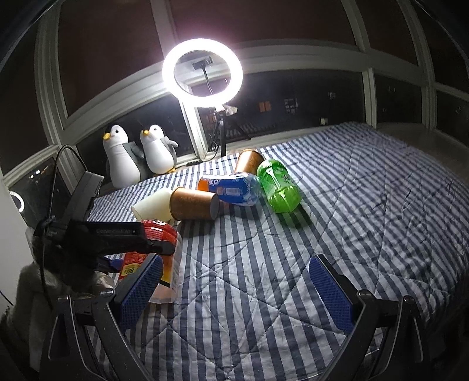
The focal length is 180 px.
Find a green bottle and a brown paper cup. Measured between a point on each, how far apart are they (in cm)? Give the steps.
Green bottle: pixel (284, 197), depth ≈ 31.2 cm
Brown paper cup: pixel (188, 204), depth ≈ 34.2 cm
Gap in the image plane ≈ 17.7 cm
Depth gap = 34.2 - 31.2 = 3.0 cm
Distance = sqrt(gap in the image plane^2 + depth gap^2) = sqrt(17.7^2 + 3.0^2) = 18.0 cm
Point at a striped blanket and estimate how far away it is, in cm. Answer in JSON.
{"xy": [386, 214], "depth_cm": 25.0}
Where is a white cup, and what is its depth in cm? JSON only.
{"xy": [154, 207], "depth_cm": 35.5}
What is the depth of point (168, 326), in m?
0.19
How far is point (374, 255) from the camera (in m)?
0.20
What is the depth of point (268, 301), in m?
0.20
